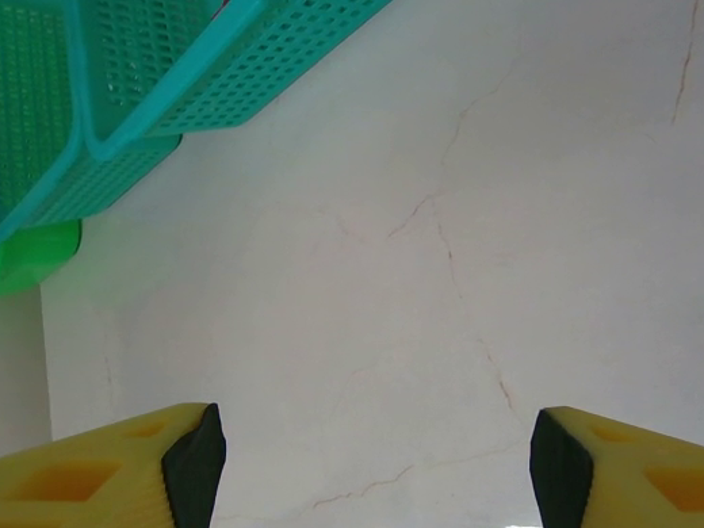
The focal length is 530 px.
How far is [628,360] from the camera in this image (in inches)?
8.83

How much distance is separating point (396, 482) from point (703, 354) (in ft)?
0.597

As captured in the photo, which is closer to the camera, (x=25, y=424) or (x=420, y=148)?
(x=420, y=148)

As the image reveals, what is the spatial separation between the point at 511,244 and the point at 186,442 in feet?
0.694

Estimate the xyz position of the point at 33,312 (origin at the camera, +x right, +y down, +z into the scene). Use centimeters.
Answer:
(-46.0, 6.9, 78.3)

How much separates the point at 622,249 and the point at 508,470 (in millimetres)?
122

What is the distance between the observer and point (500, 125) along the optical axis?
265 millimetres

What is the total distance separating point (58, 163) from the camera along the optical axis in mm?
407

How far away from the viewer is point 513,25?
258 millimetres

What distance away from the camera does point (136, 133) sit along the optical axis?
0.324m

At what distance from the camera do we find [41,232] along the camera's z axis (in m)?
0.603

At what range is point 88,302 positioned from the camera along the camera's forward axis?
634 millimetres

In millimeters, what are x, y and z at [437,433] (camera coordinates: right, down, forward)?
(47, 93, 293)

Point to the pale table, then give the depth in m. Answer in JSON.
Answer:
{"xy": [481, 255], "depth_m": 0.274}

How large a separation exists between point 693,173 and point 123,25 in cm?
39.3

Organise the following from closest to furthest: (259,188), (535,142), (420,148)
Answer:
1. (535,142)
2. (420,148)
3. (259,188)

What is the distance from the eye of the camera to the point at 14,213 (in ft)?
1.563

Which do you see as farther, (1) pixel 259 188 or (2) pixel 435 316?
(1) pixel 259 188
